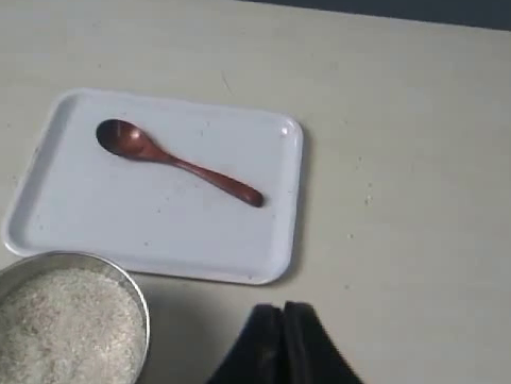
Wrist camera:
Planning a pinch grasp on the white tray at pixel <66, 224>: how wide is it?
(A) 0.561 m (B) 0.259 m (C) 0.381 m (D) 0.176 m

(B) 0.259 m

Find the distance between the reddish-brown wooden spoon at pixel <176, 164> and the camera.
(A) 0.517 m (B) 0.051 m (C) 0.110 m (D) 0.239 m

(A) 0.517 m

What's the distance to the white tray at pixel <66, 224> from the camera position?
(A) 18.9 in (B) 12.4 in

(A) 18.9 in

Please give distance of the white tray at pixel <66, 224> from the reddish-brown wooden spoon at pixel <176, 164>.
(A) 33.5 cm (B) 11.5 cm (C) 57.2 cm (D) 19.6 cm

(B) 11.5 cm

